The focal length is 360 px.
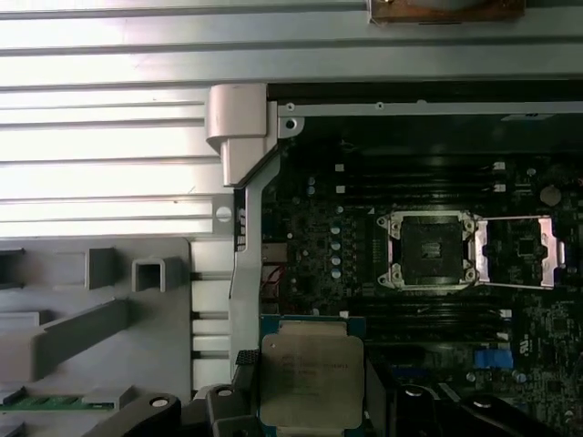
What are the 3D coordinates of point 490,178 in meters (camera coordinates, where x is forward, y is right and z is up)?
(0.338, 0.189, 0.041)

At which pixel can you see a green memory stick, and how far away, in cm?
[63,398], 35.2 cm

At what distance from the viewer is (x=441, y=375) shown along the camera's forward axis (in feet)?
1.120

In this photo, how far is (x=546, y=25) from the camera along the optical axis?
0.372 meters

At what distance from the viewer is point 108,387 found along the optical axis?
357 millimetres

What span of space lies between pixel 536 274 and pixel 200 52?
1.319ft

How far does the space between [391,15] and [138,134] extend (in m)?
0.288

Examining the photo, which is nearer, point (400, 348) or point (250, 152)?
point (250, 152)

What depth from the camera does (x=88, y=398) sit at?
1.112ft

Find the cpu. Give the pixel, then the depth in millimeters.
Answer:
(310, 377), 149 millimeters

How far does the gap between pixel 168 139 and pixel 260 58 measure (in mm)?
127

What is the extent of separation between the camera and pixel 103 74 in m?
0.379

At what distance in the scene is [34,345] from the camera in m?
0.223

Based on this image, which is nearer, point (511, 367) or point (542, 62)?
point (511, 367)

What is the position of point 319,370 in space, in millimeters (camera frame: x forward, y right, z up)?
(149, 12, -62)

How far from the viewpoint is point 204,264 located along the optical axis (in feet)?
1.211

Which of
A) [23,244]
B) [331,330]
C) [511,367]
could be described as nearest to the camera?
[331,330]

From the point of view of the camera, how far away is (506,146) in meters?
0.314
